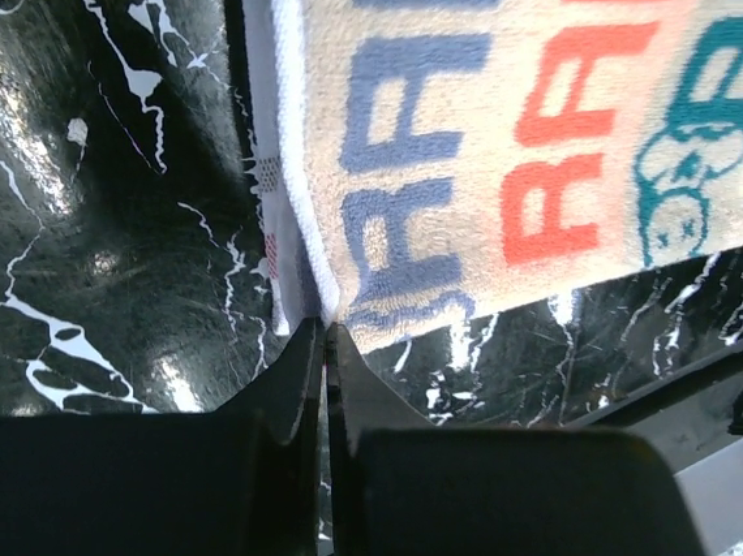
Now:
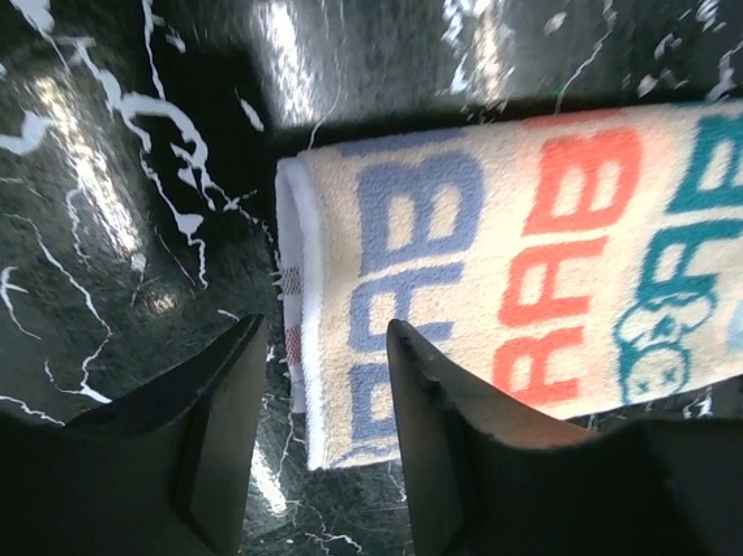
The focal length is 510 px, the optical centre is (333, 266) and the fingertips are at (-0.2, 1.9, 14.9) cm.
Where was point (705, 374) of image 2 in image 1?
[723, 229]
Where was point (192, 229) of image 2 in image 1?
[147, 92]
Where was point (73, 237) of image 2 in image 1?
out of view
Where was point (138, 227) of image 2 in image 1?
[77, 81]
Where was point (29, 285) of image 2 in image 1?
out of view
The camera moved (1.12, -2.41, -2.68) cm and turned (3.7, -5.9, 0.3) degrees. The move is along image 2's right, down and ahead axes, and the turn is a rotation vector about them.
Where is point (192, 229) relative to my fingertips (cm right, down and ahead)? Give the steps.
Match in image 1: (147, 92)
Lens distortion: small
Corrected for the turn = (147, 92) rotated by (-3.7, 5.9, -0.3) degrees = (207, 134)
Parallax in y = 134 - 229 = -95 px
Pixels from centre = 134 - 266 = -132 px
Depth = (focal length · move down - pixels from centre · move ahead) / parallax = (510 · (-2.41) - (-132) · (-2.68)) / (-95) = (-1229.1 - 353.76) / (-95) = -1582.86 / (-95) = 16.7 cm
Right of the camera = (x - centre x) · depth / focal length = (192 - 333) · 16.7 / 510 = -4.6 cm
Down from the camera = (y - centre y) · depth / focal length = (229 - 266) · 16.7 / 510 = -1.2 cm
From the fingertips = (right, down, depth) - fingertips = (-4.6, -1.2, 16.7) - (-0.2, 1.9, 14.9) = (-4.4, -3.1, 1.8) cm
Is that point where the fingertips would close? no
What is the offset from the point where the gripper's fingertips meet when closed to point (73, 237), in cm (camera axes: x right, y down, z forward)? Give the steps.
Match in image 1: out of view, so can't triangulate
Estimated depth ≈ 15.4 cm
Right of the camera = (x - centre x) · depth / focal length = (73 - 333) · 15.4 / 510 = -7.9 cm
Down from the camera = (y - centre y) · depth / focal length = (237 - 266) · 15.4 / 510 = -0.9 cm
From the fingertips = (right, down, depth) - fingertips = (-7.9, -0.9, 15.4) - (-0.2, 1.9, 14.9) = (-7.7, -2.8, 0.5) cm
Is that point where the fingertips would close? no
